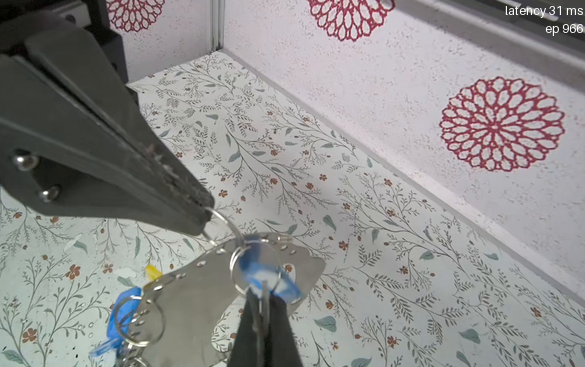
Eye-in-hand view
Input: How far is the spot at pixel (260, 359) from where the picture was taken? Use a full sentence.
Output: In camera coordinates, the spot at pixel (260, 359) has a depth of 71 millimetres.
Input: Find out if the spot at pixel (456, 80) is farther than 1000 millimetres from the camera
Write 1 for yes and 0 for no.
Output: 0
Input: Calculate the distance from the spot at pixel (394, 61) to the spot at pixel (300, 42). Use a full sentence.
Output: The estimated distance from the spot at pixel (300, 42) to the spot at pixel (394, 61) is 238 millimetres.
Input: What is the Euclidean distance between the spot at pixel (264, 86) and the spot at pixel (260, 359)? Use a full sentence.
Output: Measured in 3D, the distance from the spot at pixel (264, 86) to the spot at pixel (260, 359) is 725 millimetres.
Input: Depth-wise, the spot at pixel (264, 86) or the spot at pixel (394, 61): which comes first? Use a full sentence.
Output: Of the two, the spot at pixel (264, 86) and the spot at pixel (394, 61), the one nearest the camera is the spot at pixel (394, 61).
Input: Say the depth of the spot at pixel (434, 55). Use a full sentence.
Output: The spot at pixel (434, 55) has a depth from the camera of 509 millimetres.
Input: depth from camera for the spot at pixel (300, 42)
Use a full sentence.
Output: The spot at pixel (300, 42) is at a depth of 657 millimetres.
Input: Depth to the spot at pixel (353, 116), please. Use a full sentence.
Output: The distance from the camera to the spot at pixel (353, 116) comes out to 679 millimetres.
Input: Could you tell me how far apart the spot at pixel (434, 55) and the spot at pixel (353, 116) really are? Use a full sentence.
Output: The spot at pixel (434, 55) and the spot at pixel (353, 116) sit about 213 millimetres from each other.
